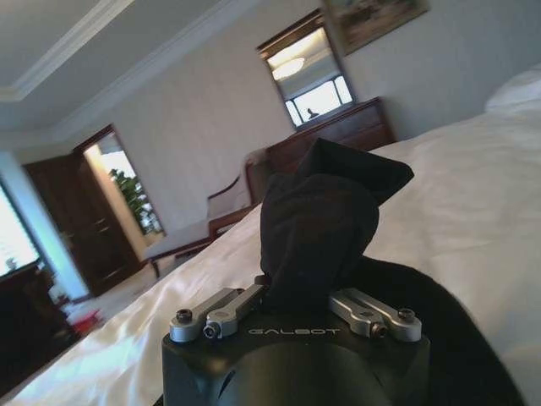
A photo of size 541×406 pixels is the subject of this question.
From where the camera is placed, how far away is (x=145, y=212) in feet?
15.55

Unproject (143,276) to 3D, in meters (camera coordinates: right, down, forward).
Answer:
(-1.727, 0.984, 4.633)

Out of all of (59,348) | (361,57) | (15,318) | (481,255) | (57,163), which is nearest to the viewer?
(481,255)

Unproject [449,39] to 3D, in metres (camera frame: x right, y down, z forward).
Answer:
(1.619, -1.478, 2.906)

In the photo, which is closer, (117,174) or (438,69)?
(438,69)

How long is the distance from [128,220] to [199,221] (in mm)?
1250

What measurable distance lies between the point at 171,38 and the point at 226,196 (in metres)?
1.89

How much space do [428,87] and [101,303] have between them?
447.0cm

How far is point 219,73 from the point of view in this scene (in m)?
3.75

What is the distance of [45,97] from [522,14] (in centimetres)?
472.8

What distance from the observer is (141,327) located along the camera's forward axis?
0.56 metres

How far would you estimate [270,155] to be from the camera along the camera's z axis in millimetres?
3317

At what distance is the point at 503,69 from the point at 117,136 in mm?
4426

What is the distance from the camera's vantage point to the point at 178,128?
413.9 cm

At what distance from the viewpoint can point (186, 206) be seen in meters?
4.43

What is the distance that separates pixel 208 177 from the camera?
13.738 ft

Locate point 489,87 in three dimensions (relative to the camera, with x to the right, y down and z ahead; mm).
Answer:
(1972, -1048, 2897)

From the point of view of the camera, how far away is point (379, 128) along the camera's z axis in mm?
2888

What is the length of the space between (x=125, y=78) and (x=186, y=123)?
951 mm

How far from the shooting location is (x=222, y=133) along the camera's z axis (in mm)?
3949

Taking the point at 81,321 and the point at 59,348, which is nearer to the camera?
the point at 59,348

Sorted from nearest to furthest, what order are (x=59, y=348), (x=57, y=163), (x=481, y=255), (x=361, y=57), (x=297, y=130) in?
1. (x=481, y=255)
2. (x=59, y=348)
3. (x=361, y=57)
4. (x=297, y=130)
5. (x=57, y=163)
